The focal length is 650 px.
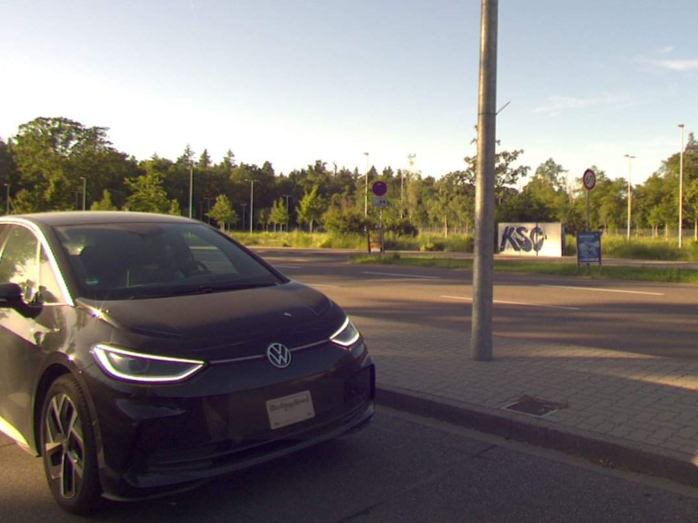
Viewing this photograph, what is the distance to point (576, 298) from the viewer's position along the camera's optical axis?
12.3 meters

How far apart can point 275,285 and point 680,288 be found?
1292 centimetres

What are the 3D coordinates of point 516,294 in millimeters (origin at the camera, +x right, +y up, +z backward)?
(3410, -662, -13006)

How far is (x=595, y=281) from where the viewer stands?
55.9ft

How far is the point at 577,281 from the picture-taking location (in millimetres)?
16620

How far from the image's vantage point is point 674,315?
383 inches

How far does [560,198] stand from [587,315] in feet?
130

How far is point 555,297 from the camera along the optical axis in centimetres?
1232

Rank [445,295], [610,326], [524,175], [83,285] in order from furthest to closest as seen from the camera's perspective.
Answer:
[524,175] > [445,295] > [610,326] > [83,285]

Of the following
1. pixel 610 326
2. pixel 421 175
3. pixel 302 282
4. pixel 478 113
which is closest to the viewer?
pixel 302 282

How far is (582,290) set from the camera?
13.9 m

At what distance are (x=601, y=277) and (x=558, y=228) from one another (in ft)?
31.8

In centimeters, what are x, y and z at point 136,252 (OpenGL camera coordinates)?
(-169, 8, -549)

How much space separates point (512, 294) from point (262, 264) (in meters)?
9.17

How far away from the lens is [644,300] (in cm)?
1152

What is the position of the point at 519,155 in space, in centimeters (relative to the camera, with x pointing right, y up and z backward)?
(832, 498, -3072)

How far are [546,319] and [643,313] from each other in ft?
5.86

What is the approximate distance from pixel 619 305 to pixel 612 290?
2.62 m

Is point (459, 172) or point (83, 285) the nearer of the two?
point (83, 285)

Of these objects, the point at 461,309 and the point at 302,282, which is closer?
the point at 302,282

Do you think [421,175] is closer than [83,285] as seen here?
No

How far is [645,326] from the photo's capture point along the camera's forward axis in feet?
28.0

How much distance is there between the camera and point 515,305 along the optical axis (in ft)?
36.4
